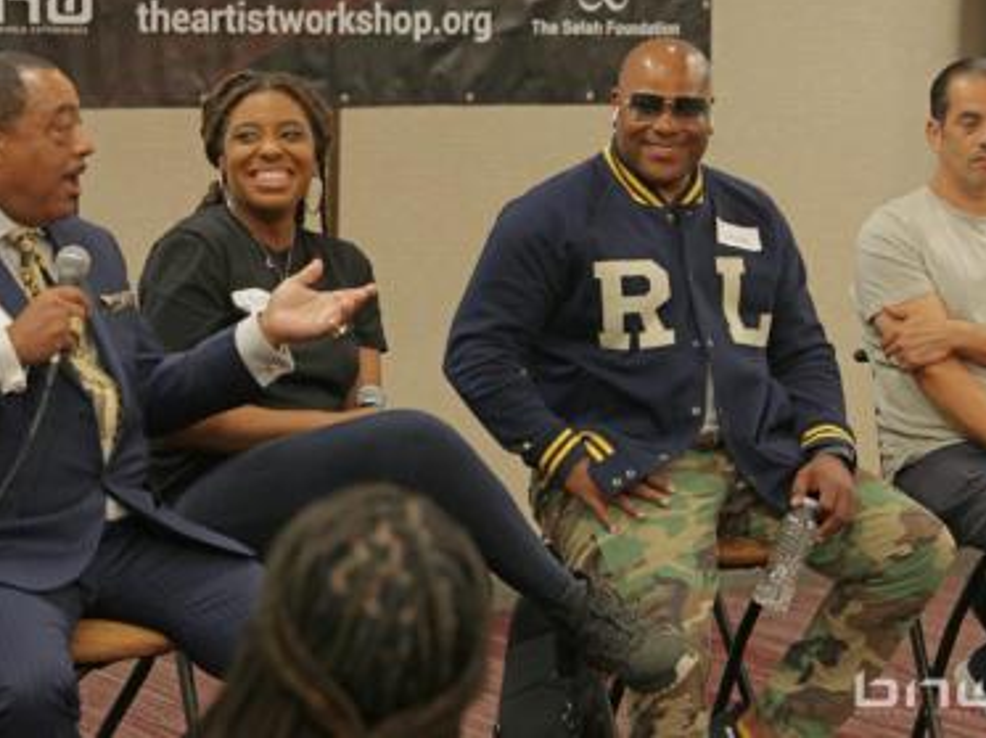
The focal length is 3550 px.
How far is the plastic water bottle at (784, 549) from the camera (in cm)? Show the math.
Edge pixels: (811, 498), (767, 611)
Real span ≈ 20.1 cm
Apparent span = √((811 - 767)² + (611 - 498)²) = 121 px
Depth = focal length × real span / apparent span = 3550 × 20.1 / 121 = 589.7 cm
